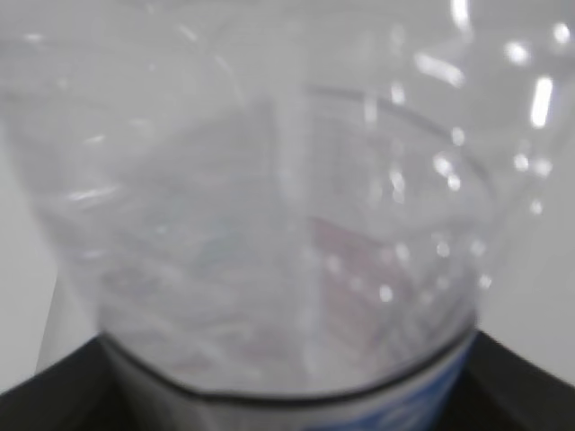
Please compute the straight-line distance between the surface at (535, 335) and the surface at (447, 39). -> 259 millimeters
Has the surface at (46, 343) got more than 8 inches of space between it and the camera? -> yes
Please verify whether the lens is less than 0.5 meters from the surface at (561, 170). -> yes
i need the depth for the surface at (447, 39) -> 401 millimeters
